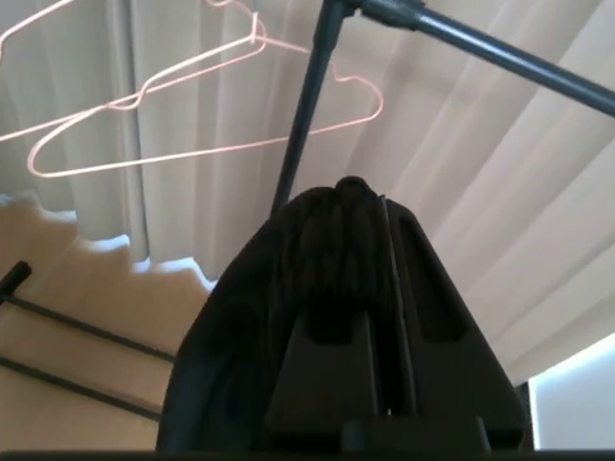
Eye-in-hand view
Comparing the point at (369, 99) with the point at (236, 156), the object at greater depth is the point at (236, 156).
The estimated depth of the point at (550, 109) from the camera is 74cm.
The estimated depth of the point at (168, 153) from the camera is 108cm.
Looking at the point at (552, 58) and the point at (613, 187), what sits nearer the lens is the point at (552, 58).
